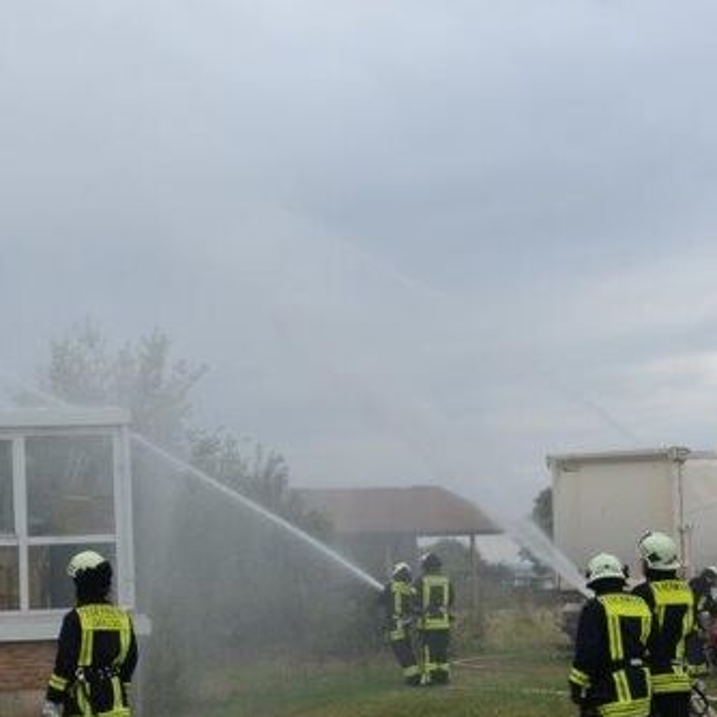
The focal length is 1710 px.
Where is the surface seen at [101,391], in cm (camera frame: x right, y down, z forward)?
(-438, 57, 2902)

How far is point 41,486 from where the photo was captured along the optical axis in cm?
1761

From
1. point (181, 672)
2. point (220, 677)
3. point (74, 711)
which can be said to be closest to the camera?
point (74, 711)

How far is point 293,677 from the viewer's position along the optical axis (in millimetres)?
24701

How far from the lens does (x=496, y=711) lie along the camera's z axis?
16.0 metres

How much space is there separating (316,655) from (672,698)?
17991 millimetres

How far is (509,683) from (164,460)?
700cm

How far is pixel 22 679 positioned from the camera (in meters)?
17.0

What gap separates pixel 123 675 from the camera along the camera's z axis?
33.3 feet

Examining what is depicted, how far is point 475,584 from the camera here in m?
32.1

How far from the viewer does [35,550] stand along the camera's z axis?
1745 cm

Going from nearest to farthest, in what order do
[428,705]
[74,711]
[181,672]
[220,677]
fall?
[74,711] < [428,705] < [181,672] < [220,677]

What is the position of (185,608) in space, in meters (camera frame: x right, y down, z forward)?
(-2.69, 3.89, 26.38)

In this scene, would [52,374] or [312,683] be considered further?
[52,374]

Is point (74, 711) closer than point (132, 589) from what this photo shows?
Yes

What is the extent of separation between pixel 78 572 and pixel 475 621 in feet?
68.6

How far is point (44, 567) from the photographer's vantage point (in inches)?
688

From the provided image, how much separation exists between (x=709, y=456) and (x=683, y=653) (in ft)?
44.0

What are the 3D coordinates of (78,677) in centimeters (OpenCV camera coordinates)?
(-166, 190, 1003)

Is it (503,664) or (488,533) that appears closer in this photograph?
(503,664)

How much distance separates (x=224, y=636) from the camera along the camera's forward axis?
27.2 m

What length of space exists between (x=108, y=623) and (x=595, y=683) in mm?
2911

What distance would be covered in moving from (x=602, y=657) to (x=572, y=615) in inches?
485
